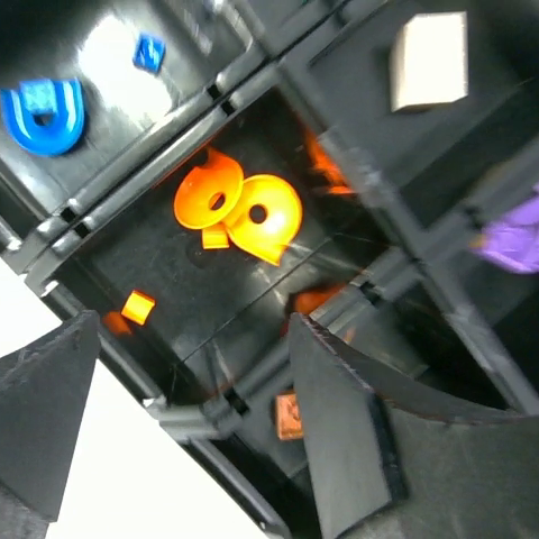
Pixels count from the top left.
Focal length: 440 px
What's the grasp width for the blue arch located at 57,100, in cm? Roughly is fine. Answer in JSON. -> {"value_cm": 5}
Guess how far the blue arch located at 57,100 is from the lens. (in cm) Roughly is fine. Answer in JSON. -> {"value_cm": 25}
